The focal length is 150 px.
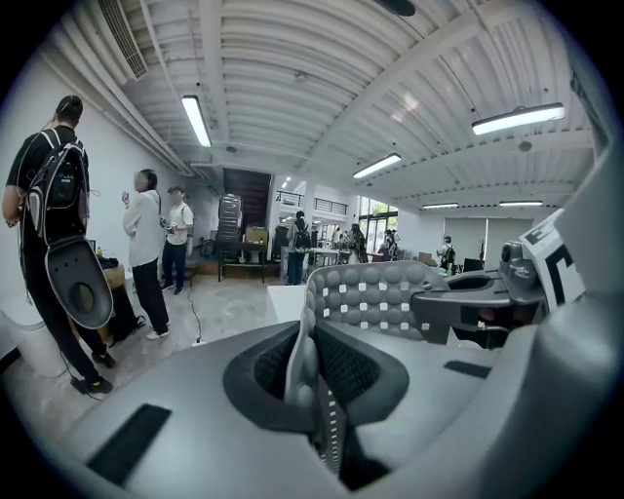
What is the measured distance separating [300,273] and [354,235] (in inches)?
77.20

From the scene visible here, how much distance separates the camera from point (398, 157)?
1990 millimetres

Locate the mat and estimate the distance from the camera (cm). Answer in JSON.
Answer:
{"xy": [375, 297], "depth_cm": 15.7}

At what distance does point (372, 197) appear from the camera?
4.562 m

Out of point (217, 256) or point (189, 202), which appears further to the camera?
point (189, 202)

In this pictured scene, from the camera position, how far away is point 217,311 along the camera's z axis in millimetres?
1759

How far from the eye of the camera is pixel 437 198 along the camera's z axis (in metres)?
3.738

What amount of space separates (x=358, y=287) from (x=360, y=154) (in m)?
3.348

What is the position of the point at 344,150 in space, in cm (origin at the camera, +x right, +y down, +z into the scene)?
(70.2, -202.6, 258.0)

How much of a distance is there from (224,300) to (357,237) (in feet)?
11.621

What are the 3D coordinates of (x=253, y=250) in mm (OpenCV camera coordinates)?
(-1450, -4, 3622)

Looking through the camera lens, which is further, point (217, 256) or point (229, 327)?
point (217, 256)

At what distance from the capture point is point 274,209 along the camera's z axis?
3.925 meters

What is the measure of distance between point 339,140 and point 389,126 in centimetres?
90.9

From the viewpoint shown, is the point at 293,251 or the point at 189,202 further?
the point at 189,202

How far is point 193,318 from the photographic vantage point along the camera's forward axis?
147.1 cm

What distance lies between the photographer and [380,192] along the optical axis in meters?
4.566

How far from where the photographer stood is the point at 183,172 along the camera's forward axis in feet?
9.569
